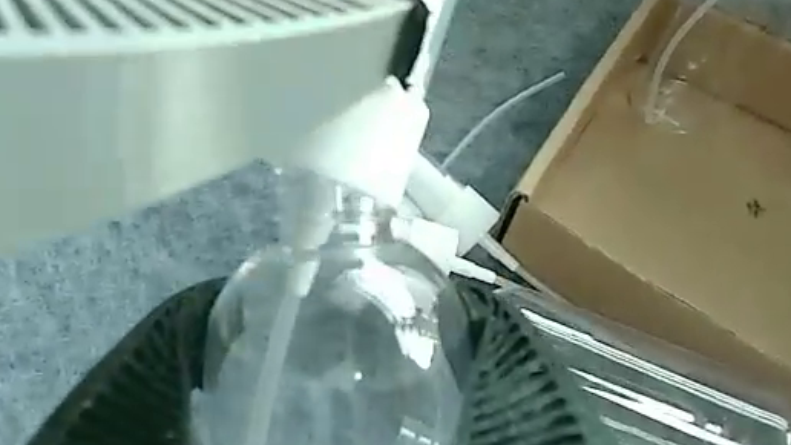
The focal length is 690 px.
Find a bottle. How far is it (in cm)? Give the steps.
Location: (334, 356)
Edge pixels: (208, 342), (462, 373)
Size in the image = sqrt((462 - 208)**2 + (373 - 342)**2) = 256 px
Actual size ~ 3.8 cm
Depth = focal length * actual size / size in the image = 690 * 3.8 / 256 = 10.2 cm
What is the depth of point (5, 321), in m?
0.239
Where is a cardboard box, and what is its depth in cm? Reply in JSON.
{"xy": [692, 235], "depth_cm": 29.2}
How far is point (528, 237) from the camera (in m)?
0.252
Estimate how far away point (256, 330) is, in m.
0.101
